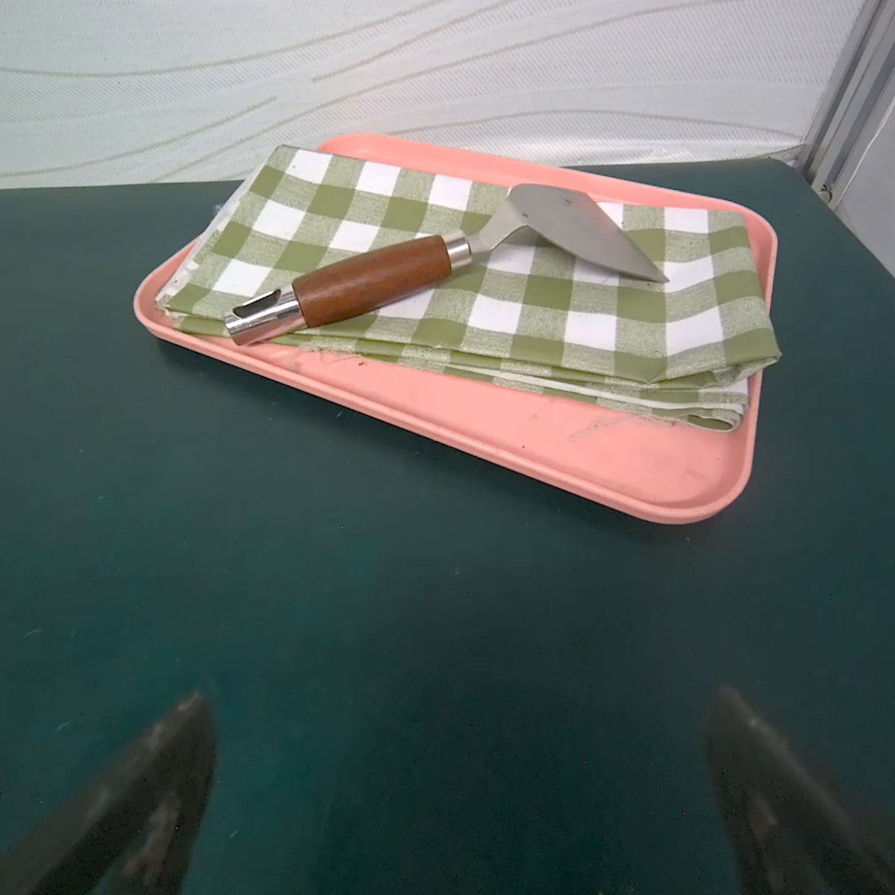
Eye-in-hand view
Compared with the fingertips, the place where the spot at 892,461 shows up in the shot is higher.
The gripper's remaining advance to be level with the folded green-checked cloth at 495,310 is 208 mm.
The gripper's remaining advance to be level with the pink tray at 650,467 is 122 mm.
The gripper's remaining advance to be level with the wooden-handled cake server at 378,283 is 204 mm.
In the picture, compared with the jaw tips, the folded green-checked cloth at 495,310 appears higher.
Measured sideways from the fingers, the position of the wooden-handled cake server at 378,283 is 43 mm left.
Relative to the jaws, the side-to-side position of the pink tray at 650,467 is 78 mm right.
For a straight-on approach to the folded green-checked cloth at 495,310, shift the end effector 18 mm right and 25 mm up.
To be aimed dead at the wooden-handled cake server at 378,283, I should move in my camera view up.
